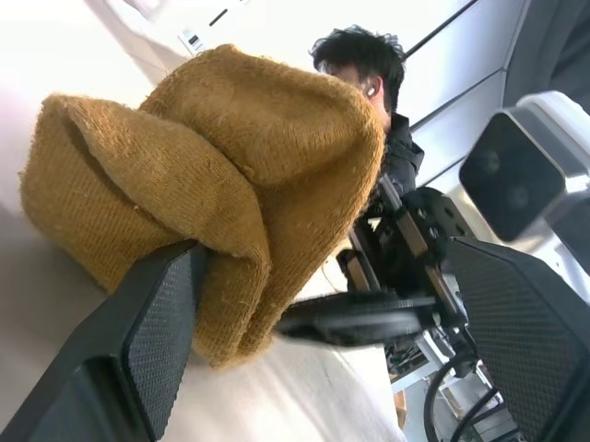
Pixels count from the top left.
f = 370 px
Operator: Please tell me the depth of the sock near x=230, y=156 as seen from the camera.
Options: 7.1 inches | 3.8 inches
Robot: 3.8 inches
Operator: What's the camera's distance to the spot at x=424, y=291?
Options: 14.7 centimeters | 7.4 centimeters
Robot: 14.7 centimeters
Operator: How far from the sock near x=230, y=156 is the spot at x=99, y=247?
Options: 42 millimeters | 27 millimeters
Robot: 42 millimeters
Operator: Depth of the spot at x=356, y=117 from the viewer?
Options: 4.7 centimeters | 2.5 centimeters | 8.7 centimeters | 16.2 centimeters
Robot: 8.7 centimeters
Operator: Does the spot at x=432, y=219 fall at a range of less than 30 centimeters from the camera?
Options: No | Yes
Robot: Yes
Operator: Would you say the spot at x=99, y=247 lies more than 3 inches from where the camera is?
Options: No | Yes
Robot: Yes
